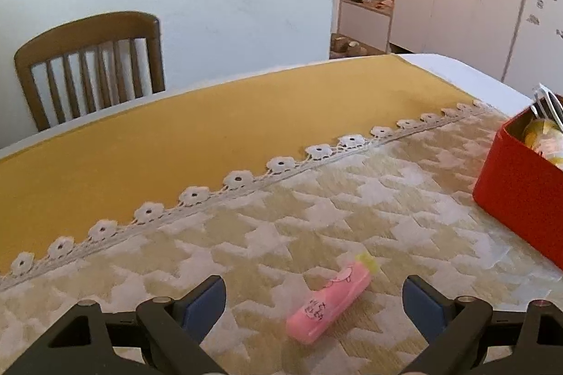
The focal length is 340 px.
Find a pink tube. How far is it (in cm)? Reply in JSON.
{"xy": [309, 322], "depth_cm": 15.5}
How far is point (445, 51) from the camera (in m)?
2.018
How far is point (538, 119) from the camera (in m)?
0.259
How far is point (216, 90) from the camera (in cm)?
34.8
